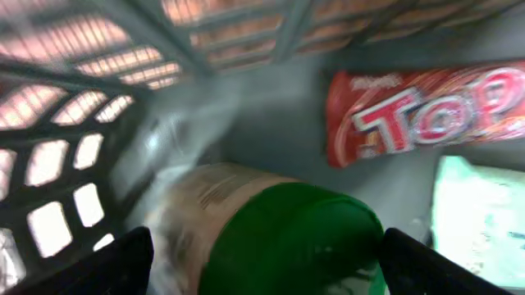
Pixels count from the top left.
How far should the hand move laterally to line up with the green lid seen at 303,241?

1.2 centimeters right.

